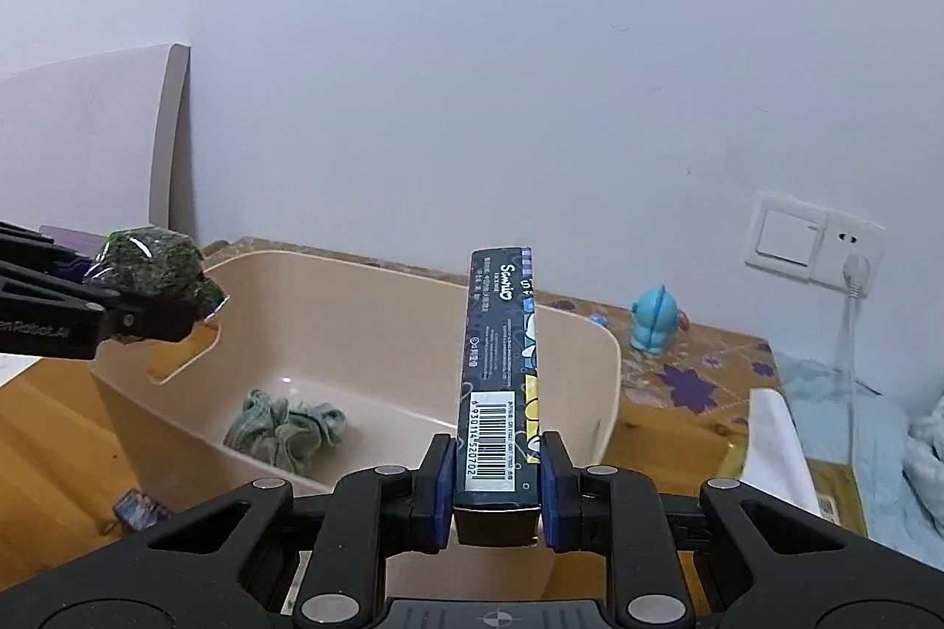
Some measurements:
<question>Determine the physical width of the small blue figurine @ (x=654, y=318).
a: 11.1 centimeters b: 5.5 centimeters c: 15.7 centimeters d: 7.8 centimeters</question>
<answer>b</answer>
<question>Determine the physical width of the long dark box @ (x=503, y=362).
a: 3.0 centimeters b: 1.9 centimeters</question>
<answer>b</answer>
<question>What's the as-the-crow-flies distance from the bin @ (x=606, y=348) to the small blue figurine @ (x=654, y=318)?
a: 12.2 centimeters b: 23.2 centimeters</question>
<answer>b</answer>
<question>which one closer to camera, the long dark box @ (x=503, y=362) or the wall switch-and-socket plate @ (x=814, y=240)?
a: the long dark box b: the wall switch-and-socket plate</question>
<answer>a</answer>
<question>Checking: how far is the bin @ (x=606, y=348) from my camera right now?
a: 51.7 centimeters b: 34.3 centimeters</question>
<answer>b</answer>
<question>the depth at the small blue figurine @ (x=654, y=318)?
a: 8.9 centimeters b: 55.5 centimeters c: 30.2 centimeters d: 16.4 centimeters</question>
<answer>b</answer>
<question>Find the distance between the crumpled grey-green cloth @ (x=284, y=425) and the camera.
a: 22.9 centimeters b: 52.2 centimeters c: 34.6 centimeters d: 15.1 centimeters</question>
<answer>c</answer>
